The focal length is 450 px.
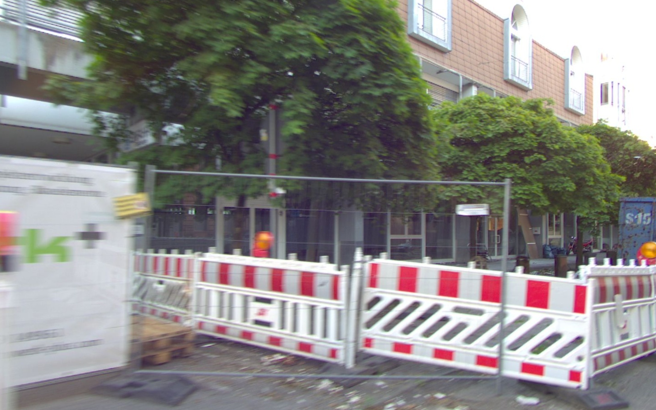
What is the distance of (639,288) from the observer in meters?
5.30

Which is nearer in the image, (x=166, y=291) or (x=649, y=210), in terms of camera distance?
(x=166, y=291)

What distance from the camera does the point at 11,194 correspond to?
3299 mm

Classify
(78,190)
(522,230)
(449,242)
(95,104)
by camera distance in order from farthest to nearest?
1. (522,230)
2. (449,242)
3. (95,104)
4. (78,190)

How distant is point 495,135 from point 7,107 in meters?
10.2

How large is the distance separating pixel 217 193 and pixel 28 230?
285cm

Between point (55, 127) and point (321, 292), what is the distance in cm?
704

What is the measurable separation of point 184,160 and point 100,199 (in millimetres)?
3084

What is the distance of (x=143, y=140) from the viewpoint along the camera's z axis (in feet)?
28.6

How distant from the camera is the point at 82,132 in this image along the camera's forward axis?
10.0m

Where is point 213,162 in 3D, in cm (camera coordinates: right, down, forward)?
(-197, -70, 767)

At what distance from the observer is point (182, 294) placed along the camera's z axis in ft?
19.1

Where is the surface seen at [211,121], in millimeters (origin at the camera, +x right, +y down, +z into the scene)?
(-1579, -1074, 6025)

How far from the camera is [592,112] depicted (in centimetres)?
2986

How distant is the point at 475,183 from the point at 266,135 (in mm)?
5472

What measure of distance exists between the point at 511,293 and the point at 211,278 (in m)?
7.43

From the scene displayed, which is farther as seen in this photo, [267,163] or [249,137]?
[249,137]

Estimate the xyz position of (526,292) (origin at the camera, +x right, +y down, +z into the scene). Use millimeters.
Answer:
(4455, 1908, 10337)

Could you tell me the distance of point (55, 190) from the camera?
351 cm

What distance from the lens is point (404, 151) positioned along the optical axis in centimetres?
702

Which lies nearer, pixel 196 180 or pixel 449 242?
pixel 196 180

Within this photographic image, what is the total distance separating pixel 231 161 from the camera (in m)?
6.93

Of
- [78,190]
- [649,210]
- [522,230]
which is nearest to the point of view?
[78,190]
